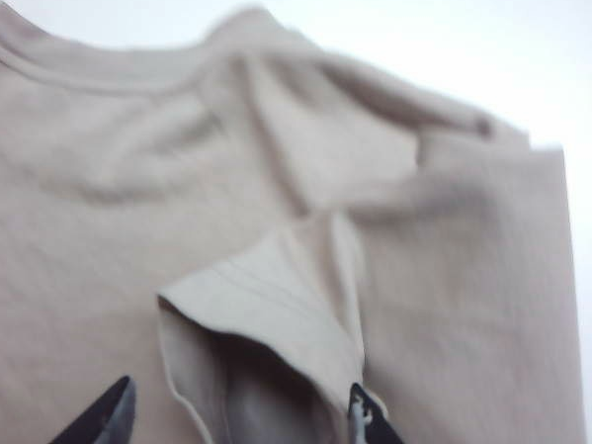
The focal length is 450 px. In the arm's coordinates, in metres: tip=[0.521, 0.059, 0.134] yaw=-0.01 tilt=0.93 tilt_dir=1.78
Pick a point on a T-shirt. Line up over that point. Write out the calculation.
T-shirt: at (241, 221)
Spot straight below the gripper: (322, 376)
Offset right in the picture: about -0.035 m
Offset up in the picture: about 0.063 m
Picture right, in the arm's axes = (cos(yaw), sin(yaw)) = (cos(-0.01), sin(-0.01)) = (1.000, -0.010)
Picture up, in the arm's axes = (-sin(yaw), cos(yaw)) = (0.010, 1.000)
Move = offset right * picture right + offset up * picture up = -0.035 * (1.000, -0.010) + 0.063 * (0.010, 1.000) = (-0.034, 0.063) m
Goal = tip + move = (0.521, 0.059) + (-0.034, 0.063) = (0.487, 0.122) m
Distance to move = sqrt((-0.034)^2 + 0.063^2) = 0.072 m
Lined up before the move (within 0.02 m)? 0.072 >= 0.02, so no
